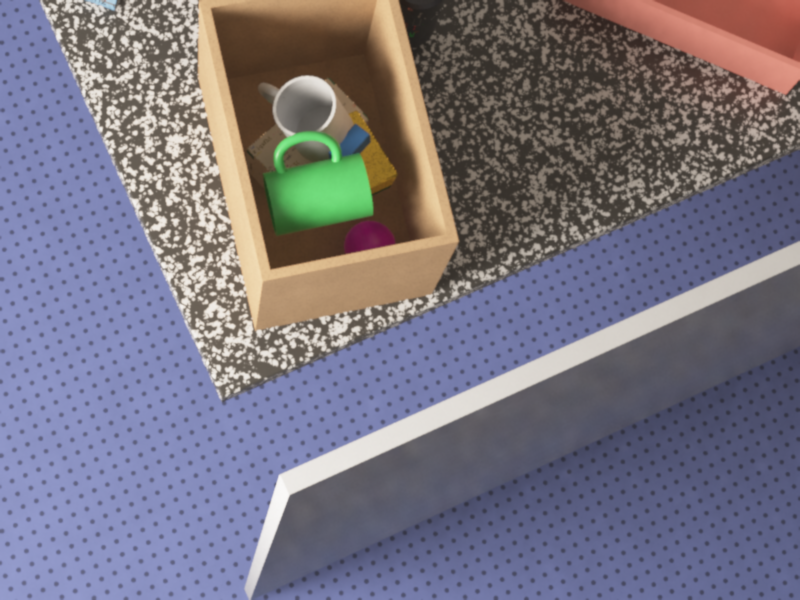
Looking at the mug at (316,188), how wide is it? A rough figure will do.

That'd be about 0.1 m.

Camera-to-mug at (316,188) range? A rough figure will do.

1.9 m or so.

